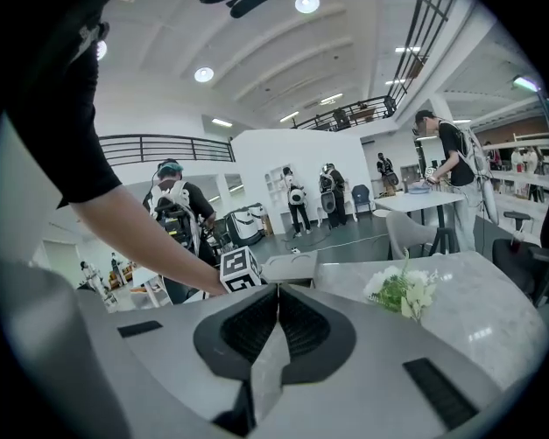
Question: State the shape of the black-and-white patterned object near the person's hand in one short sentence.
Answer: It is shaped like a cube.

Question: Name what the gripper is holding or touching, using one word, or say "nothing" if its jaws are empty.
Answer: Nothing

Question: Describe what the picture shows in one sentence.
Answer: A wide-angle view from a gripper shows a large white indoor space with several people wearing backpack-like gear, tables and chairs, white flowers on a table, and an arm reaching in from the left.

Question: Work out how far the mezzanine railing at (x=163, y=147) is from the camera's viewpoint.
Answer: Roughly 2.79 m.

